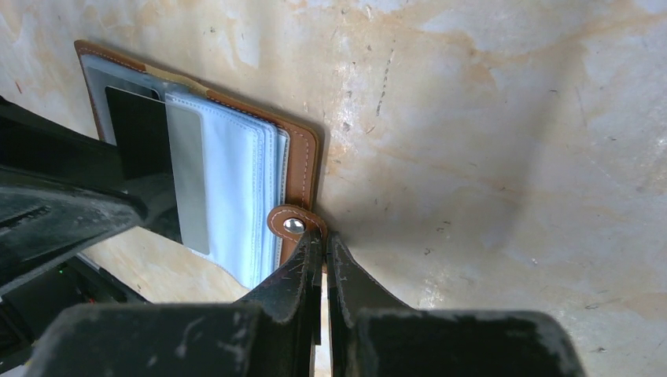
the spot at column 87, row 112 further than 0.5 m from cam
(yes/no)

No

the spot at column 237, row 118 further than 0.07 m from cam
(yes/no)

Yes

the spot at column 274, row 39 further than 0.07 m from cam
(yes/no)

Yes

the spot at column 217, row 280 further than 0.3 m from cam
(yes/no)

No

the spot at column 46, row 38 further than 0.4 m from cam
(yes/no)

No

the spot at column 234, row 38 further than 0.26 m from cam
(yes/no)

No

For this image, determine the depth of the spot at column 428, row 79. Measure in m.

0.102

